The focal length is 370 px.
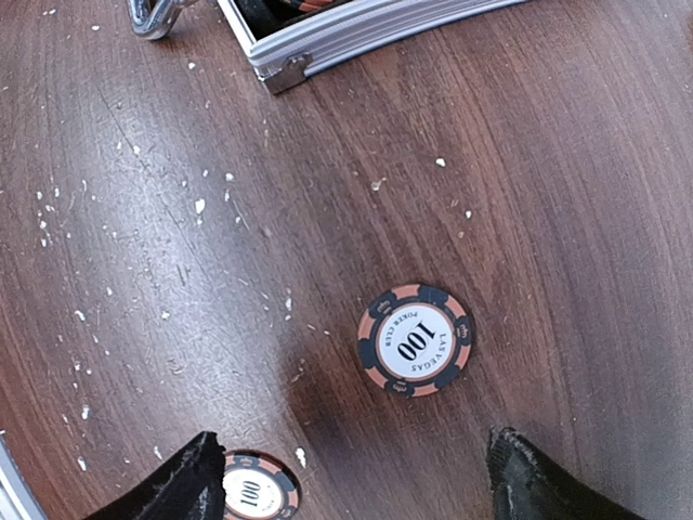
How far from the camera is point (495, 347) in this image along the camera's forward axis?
129mm

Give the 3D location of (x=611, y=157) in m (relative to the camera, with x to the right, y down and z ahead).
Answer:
(0.114, -0.044, 0.129)

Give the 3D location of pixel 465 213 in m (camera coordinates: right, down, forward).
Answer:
(0.042, -0.016, 0.130)

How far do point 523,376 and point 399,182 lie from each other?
3.52 inches

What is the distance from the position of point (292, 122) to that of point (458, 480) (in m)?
0.157

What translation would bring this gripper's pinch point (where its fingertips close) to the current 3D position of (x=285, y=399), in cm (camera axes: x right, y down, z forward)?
(-2.6, -0.2, 3.7)

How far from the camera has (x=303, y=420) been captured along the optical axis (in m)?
0.129

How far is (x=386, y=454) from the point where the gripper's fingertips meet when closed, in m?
0.045

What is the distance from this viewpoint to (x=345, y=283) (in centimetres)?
12.9

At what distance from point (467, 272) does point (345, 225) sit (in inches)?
1.85

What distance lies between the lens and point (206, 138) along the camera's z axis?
0.424 ft

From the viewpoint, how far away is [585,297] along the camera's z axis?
129 mm

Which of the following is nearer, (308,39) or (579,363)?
(308,39)

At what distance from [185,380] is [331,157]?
0.102 meters

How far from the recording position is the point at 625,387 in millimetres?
129

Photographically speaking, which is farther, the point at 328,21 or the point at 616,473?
the point at 616,473

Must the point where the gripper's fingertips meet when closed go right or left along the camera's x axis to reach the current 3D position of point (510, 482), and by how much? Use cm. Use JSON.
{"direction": "right", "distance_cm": 4.0}

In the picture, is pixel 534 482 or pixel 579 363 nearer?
pixel 534 482

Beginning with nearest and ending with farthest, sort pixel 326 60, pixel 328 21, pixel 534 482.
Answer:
pixel 534 482 → pixel 328 21 → pixel 326 60

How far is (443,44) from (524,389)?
5.61 inches

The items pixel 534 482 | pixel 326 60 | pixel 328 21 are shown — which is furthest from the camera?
pixel 326 60

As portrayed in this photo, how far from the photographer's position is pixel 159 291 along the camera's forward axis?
5.08 inches

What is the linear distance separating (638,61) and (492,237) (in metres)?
0.134

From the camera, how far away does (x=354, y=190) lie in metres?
0.129

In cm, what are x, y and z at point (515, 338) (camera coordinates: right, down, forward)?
(6.3, 3.1, 12.9)

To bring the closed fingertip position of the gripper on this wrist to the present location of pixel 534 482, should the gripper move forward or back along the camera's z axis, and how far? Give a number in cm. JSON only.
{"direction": "back", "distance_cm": 2.7}

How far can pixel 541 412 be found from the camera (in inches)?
5.08
